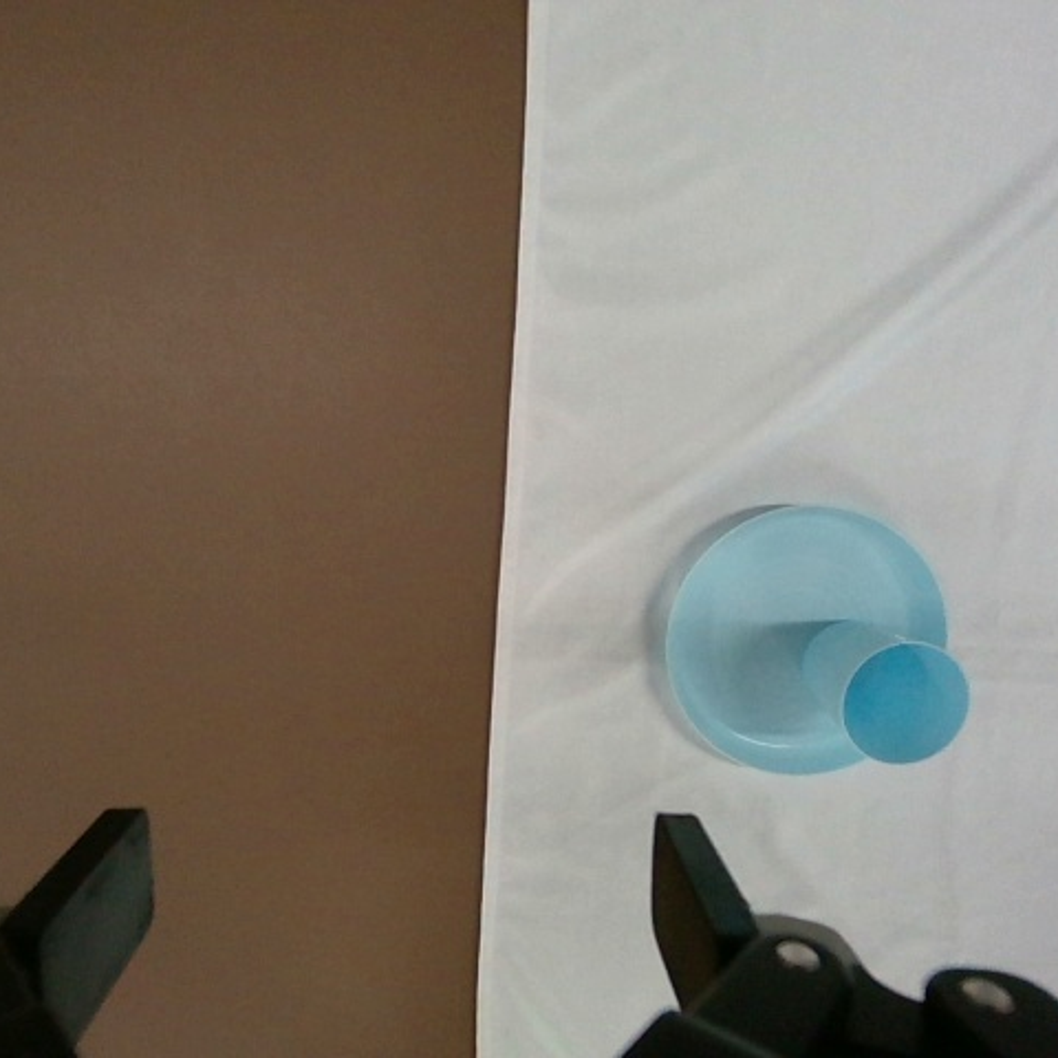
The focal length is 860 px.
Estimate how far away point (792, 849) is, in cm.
60.2
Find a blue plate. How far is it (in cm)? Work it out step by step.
Pixel: (770, 629)
Edges: (714, 747), (878, 522)
Span in the image = sqrt((878 - 714)^2 + (747 - 522)^2) = 278 px
Physical span: about 18.5 cm
Distance from the camera = focal length * physical span / span in the image = 860 * 18.5 / 278 = 57.2 cm
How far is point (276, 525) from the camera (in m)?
0.58
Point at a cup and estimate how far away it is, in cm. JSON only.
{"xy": [898, 697], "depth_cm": 52.2}
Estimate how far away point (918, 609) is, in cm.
56.7
